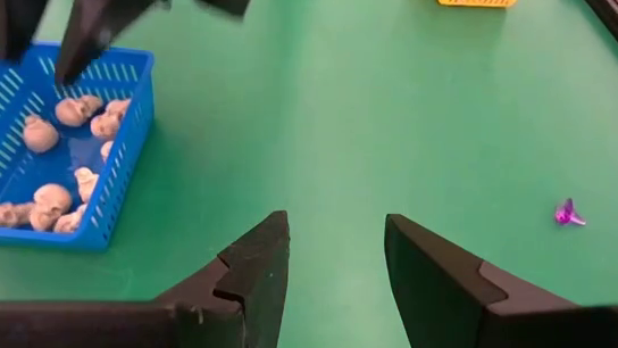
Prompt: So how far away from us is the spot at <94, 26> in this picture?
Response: The camera is 20.8 centimetres from the spot at <94, 26>.

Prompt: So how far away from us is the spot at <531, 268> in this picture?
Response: The camera is 26.9 centimetres from the spot at <531, 268>.

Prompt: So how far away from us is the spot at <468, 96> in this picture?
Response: The camera is 35.7 centimetres from the spot at <468, 96>.

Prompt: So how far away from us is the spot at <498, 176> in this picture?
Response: The camera is 31.0 centimetres from the spot at <498, 176>.

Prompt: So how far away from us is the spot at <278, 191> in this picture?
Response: The camera is 28.5 centimetres from the spot at <278, 191>.

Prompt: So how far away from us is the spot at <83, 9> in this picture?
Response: The camera is 20.4 centimetres from the spot at <83, 9>.

